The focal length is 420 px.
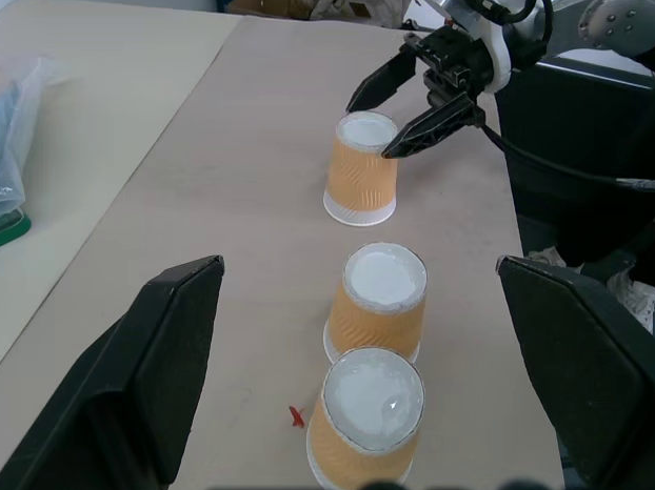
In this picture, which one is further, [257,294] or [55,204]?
[55,204]

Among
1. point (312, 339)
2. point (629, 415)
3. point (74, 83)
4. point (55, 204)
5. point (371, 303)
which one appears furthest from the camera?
point (74, 83)

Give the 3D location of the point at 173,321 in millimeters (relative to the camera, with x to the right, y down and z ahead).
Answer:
(-26, 13, 71)

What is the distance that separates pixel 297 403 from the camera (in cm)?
27.8

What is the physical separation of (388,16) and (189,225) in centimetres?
99.0

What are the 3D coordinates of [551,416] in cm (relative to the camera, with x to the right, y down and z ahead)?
(4.4, 3.4, 8.0)

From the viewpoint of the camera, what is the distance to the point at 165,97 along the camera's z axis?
1.716 ft

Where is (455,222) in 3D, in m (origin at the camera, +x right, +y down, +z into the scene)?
(0.122, -0.022, 0.394)

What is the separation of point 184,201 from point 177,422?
1.172 ft

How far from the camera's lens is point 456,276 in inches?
13.85

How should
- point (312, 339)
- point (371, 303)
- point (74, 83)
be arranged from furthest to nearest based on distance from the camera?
point (74, 83), point (312, 339), point (371, 303)

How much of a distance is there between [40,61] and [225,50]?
24.0 cm

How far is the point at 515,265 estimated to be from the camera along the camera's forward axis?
3.74 inches

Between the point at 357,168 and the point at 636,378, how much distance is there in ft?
1.023

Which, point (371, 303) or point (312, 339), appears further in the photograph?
point (312, 339)

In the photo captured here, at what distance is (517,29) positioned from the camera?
1.116 ft

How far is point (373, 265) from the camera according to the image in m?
0.255

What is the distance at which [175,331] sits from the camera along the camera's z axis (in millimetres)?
72

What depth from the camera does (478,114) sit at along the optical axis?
1.165 feet

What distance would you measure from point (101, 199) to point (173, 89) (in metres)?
0.206

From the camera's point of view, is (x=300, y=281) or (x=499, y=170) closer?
(x=300, y=281)

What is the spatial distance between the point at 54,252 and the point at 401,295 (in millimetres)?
309

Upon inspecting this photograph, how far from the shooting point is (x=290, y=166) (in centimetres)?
43.9
